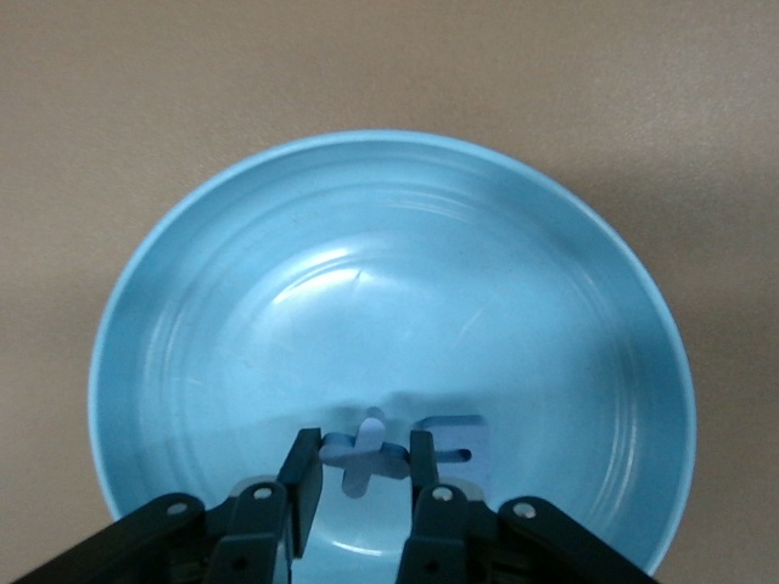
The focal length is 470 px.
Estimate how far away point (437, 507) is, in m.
0.112
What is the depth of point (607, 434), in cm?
16.4
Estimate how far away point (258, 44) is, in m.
0.162
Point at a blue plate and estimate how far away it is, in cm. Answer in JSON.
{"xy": [390, 353], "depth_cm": 17.4}
